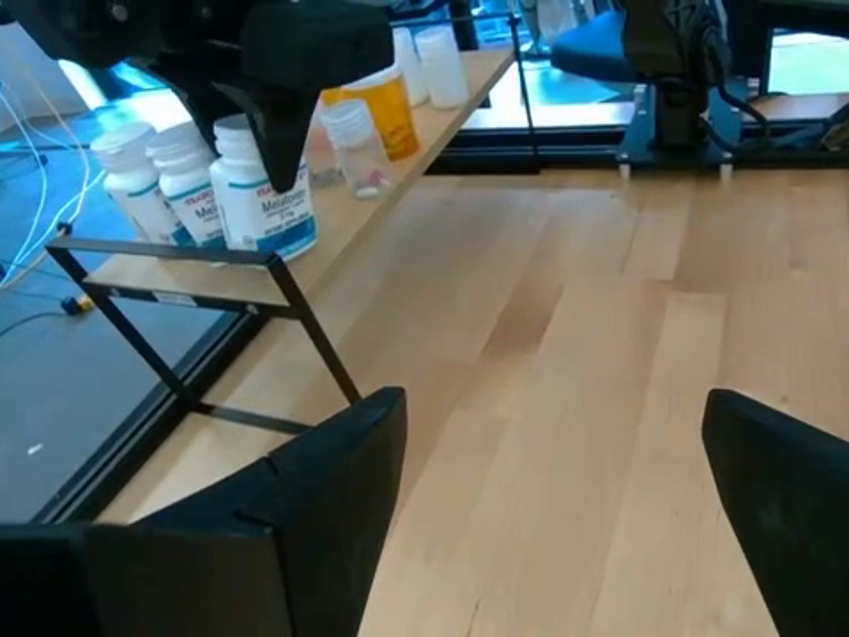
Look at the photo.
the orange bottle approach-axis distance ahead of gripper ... 35 centimetres
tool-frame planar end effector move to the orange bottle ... 10 centimetres left and 7 centimetres up
